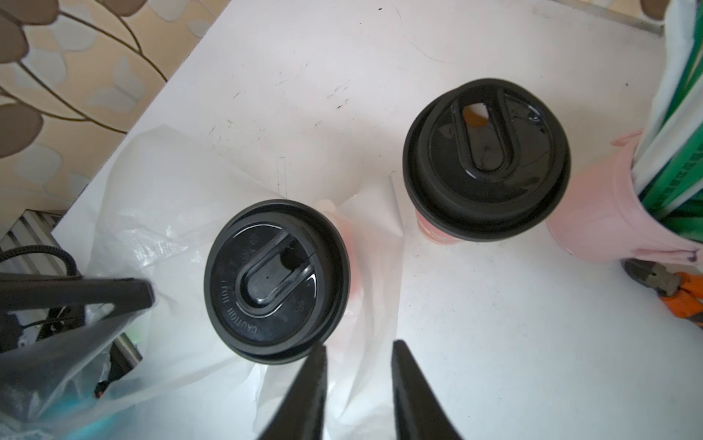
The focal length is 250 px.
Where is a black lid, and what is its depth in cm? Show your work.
Position in the image: (276, 269)
Edge pixels: (204, 281), (349, 281)
Apparent size = 349 - 204 = 145 px
Actual size: about 9.1 cm
Distance from the camera = focal length * actual size / apparent size = 250 * 9.1 / 145 = 15.7 cm
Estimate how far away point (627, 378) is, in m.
0.24
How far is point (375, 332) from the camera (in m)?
0.29
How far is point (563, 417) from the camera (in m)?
0.24
